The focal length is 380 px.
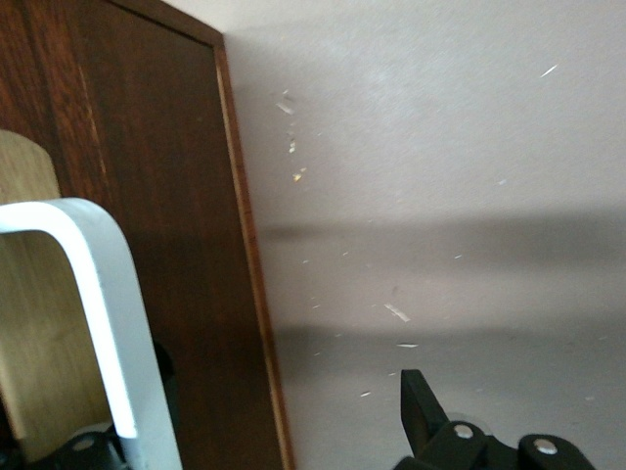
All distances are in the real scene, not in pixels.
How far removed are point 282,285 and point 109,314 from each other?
0.162 metres

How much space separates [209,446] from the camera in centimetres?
20.0

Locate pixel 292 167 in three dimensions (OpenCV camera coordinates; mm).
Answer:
(-15, -45, 240)

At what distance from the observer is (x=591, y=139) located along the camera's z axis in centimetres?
18.3

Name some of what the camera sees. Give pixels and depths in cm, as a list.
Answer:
- handle (109, 324): 10.4 cm
- brass plate (39, 324): 11.6 cm

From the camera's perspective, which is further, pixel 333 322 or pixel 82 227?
pixel 333 322

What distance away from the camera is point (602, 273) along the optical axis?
19.4 cm

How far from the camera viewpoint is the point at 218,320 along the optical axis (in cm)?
21.7

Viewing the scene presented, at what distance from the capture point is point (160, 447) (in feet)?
0.391

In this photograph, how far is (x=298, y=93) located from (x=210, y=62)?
0.056 m

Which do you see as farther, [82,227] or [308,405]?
[308,405]

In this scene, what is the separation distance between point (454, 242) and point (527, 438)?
12.9cm

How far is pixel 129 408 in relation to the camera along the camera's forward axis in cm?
10.8

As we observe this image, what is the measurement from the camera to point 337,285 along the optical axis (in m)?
0.247

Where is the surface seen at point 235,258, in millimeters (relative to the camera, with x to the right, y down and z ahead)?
(-51, 12, 239)

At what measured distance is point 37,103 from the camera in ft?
0.432

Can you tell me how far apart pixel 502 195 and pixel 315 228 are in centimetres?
11.0

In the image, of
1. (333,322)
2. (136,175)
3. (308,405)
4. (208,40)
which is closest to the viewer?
(136,175)
